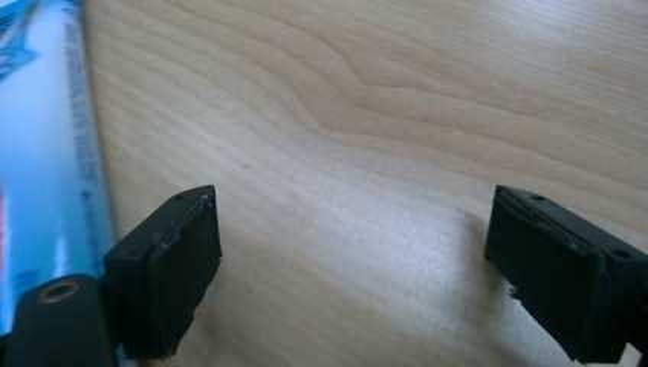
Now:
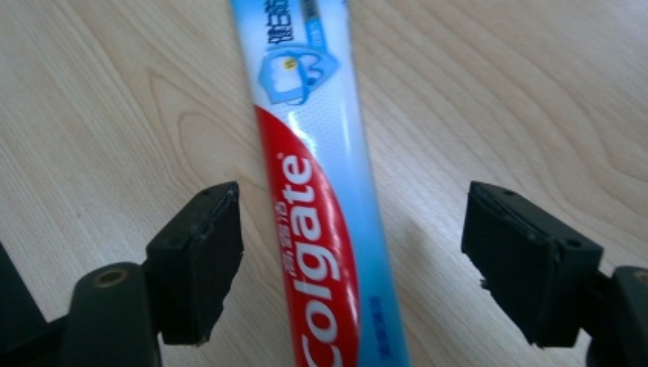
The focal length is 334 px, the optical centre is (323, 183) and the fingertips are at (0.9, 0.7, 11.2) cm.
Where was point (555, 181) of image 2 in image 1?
[310, 112]
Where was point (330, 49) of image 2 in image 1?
[29, 45]
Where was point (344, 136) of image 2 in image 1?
[29, 119]
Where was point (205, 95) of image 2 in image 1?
out of view
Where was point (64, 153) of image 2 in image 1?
out of view
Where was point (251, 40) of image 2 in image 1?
out of view
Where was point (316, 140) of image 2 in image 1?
out of view
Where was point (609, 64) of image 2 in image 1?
[341, 1]
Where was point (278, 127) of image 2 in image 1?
out of view
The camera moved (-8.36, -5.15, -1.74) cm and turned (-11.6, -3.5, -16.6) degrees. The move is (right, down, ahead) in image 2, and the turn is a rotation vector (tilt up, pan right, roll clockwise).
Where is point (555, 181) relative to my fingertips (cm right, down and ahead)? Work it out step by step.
In image 1: (310, 112)
Lens distortion: small
Without the rotation = (310, 112) rotated by (11.6, 3.5, 16.6) degrees = (362, 40)
Parallax in x = 362 - 555 = -193 px
Pixels from centre = 362 - 323 = 39 px
Depth = (focal length · move right - pixels from centre · move ahead) / parallax = (334 · (-8.36) - 39 · (-1.74)) / (-193) = (-2792.24 - (-67.86)) / (-193) = -2724.38 / (-193) = 14.1 cm
Right of the camera = (x - centre x) · depth / focal length = (555 - 323) · 14.1 / 334 = 9.8 cm
Down from the camera = (y - centre y) · depth / focal length = (181 - 183) · 14.1 / 334 = -0.1 cm
From the fingertips = (right, down, depth) - fingertips = (9.8, -0.1, 14.1) - (0.9, 0.7, 11.2) = (8.9, -0.8, 2.9) cm
If I closed now, would that point be between the fingertips? no
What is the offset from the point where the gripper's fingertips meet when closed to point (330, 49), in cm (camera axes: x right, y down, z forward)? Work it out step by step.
In image 1: (29, 45)
Lens distortion: small
Without the rotation = (29, 45) rotated by (11.6, 3.5, 16.6) degrees = (91, -119)
Parallax in x = 91 - 330 = -239 px
Pixels from centre = 91 - 323 = -232 px
Depth = (focal length · move right - pixels from centre · move ahead) / parallax = (334 · (-8.36) - (-232) · (-1.74)) / (-239) = (-2792.24 - 403.68) / (-239) = -3195.92 / (-239) = 13.4 cm
Right of the camera = (x - centre x) · depth / focal length = (330 - 323) · 13.4 / 334 = 0.3 cm
Down from the camera = (y - centre y) · depth / focal length = (49 - 183) · 13.4 / 334 = -5.4 cm
From the fingertips = (right, down, depth) - fingertips = (0.3, -5.4, 13.4) - (0.9, 0.7, 11.2) = (-0.6, -6.1, 2.2) cm
If I closed now, would that point be between the fingertips? no
